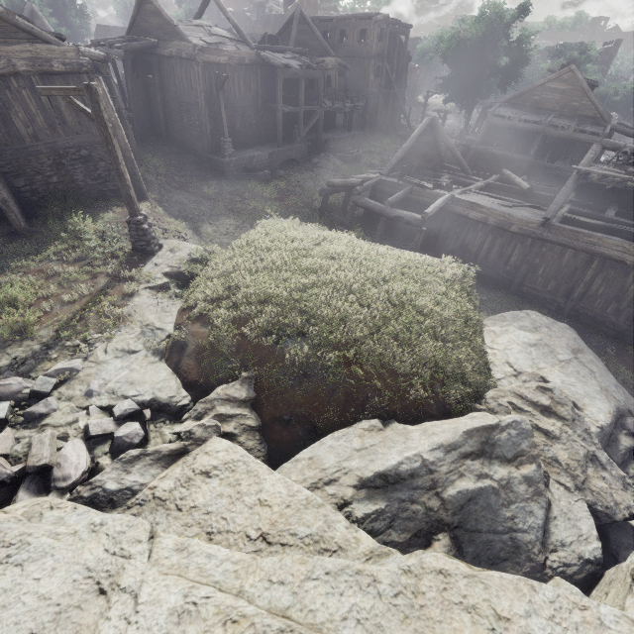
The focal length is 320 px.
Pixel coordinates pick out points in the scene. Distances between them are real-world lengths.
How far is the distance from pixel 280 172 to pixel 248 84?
652 centimetres

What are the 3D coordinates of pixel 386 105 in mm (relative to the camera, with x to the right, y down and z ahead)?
(8558, -25916, 38844)

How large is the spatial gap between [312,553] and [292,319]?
488 cm

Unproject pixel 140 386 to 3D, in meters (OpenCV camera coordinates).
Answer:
(-3.94, 1.56, 7.07)

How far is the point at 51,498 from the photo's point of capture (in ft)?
16.6

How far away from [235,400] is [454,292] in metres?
7.05

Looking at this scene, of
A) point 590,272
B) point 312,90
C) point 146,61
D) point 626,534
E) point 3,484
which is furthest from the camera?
point 312,90

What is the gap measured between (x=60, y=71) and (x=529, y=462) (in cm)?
1958

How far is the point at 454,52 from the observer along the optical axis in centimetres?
3497

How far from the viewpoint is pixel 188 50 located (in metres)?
20.0

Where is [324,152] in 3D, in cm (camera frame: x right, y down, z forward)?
(67, -1480, 2844)

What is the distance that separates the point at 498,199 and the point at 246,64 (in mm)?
19395

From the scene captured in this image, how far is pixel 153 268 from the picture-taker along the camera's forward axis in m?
10.6

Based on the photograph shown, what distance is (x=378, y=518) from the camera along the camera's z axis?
562cm

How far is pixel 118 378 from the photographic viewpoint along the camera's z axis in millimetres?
7051

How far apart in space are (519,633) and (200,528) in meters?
4.48

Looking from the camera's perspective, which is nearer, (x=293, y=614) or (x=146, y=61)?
(x=293, y=614)

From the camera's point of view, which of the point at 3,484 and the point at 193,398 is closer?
the point at 3,484

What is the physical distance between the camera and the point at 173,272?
10617 millimetres

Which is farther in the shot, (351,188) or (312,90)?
(312,90)

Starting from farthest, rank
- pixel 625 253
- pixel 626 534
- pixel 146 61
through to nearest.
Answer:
1. pixel 146 61
2. pixel 625 253
3. pixel 626 534

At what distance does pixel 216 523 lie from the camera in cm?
523

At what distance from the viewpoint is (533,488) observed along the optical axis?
6.48 meters
